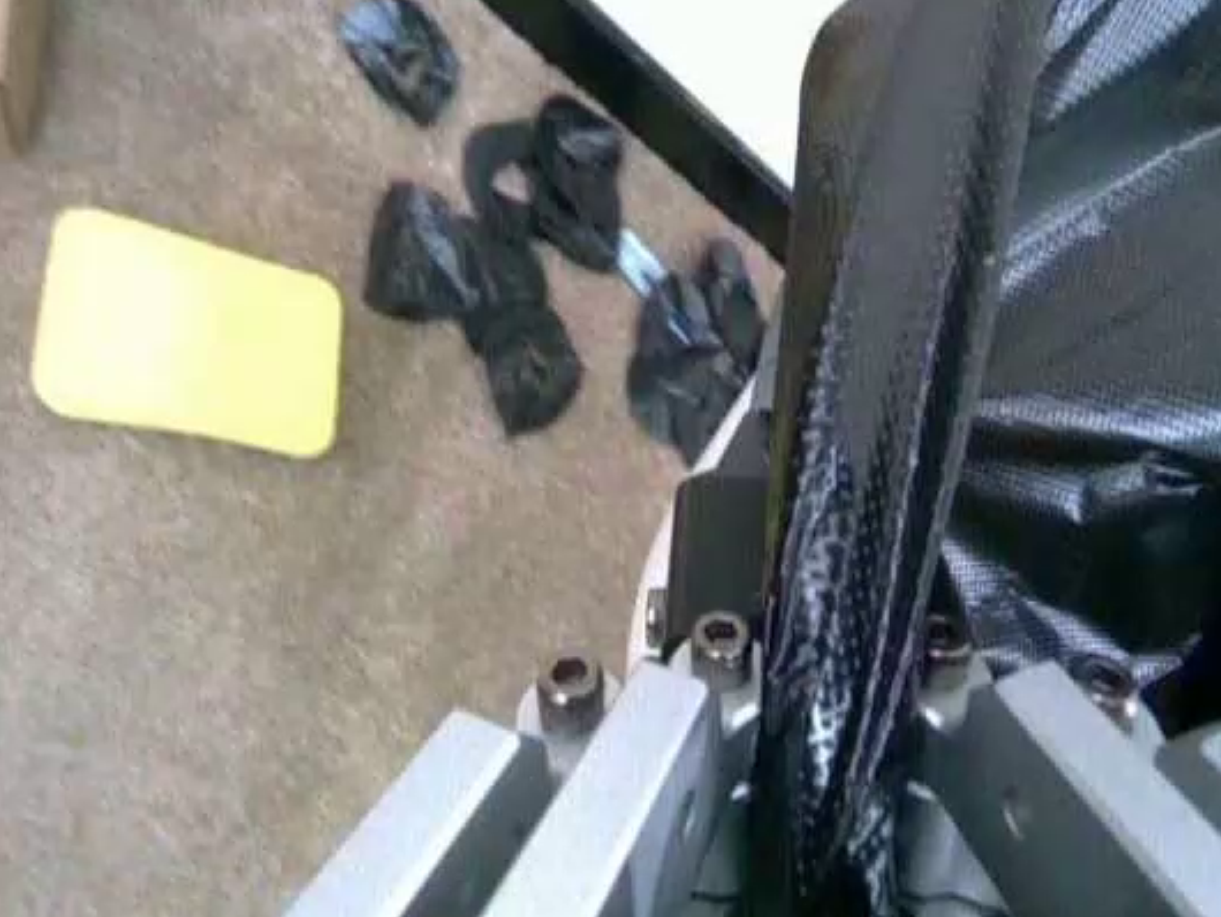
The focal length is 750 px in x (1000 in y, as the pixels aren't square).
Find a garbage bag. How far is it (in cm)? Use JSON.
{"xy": [392, 40], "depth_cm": 43.6}
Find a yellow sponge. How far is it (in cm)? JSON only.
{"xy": [167, 332], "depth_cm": 33.2}
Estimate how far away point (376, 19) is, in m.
0.431
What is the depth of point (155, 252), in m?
0.332
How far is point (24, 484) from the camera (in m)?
0.313
